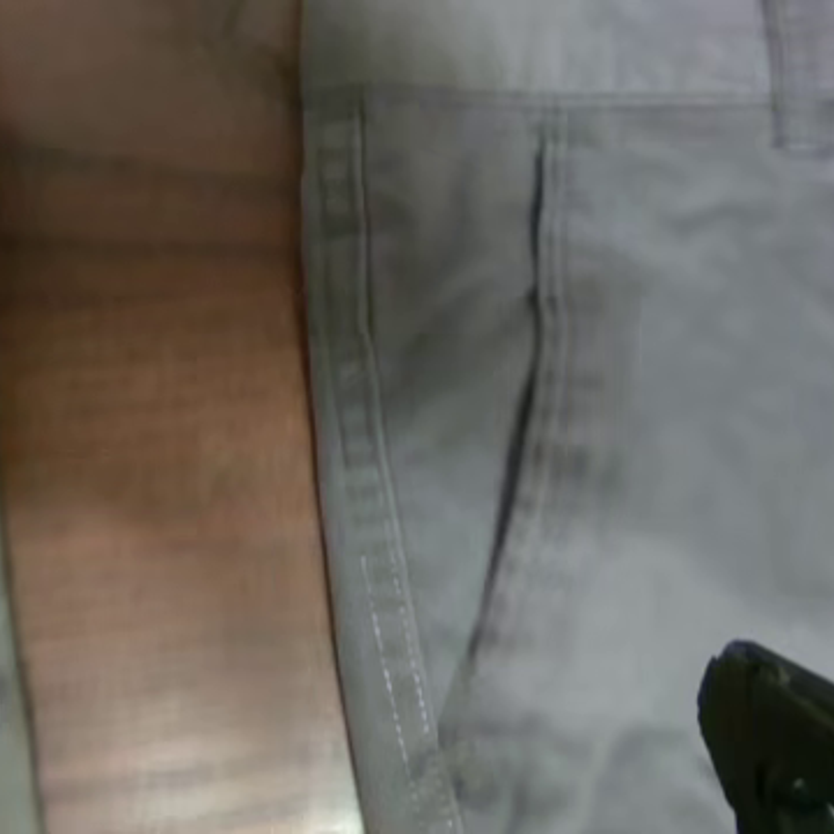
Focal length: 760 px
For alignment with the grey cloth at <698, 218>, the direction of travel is right.
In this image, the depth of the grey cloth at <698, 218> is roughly 19.0 cm.
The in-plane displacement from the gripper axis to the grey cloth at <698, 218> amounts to 8.8 cm right and 3.4 cm up.
